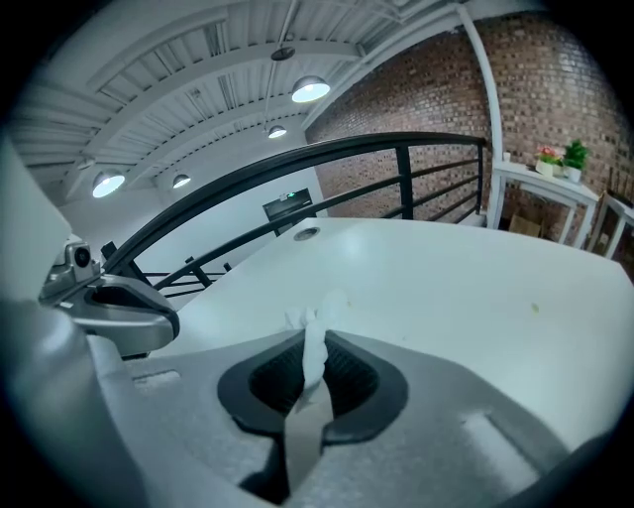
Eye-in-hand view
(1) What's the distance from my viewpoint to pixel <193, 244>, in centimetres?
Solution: 410.0 cm.
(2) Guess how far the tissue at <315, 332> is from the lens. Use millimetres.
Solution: 99 mm.
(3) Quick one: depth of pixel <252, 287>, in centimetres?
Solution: 23.9 cm.
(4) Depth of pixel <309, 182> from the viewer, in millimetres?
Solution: 5445 mm.
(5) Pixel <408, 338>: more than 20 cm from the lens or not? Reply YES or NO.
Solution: NO.
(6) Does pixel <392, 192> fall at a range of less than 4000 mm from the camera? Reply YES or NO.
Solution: YES.
